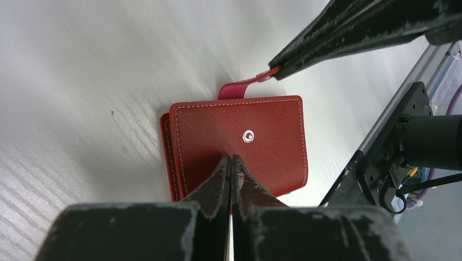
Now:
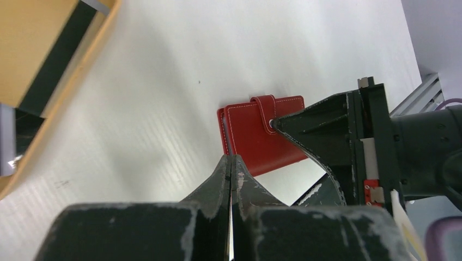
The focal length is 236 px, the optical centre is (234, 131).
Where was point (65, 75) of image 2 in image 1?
out of view
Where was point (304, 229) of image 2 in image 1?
on the gripper
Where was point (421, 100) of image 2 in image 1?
[436, 56]
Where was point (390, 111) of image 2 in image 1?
[403, 79]
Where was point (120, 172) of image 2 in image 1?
out of view
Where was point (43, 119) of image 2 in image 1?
out of view
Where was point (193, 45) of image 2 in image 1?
[86, 49]
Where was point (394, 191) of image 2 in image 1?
moved
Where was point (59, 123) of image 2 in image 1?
out of view
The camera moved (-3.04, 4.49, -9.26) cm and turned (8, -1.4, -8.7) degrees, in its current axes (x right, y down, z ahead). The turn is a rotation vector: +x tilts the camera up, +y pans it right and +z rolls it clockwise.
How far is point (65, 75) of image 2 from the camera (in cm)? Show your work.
In image 1: out of view, so can't triangulate
Estimated depth ≈ 16.0 cm
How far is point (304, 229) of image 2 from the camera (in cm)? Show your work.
In image 1: it moves with the camera, so can't triangulate
Estimated depth ≈ 3.1 cm
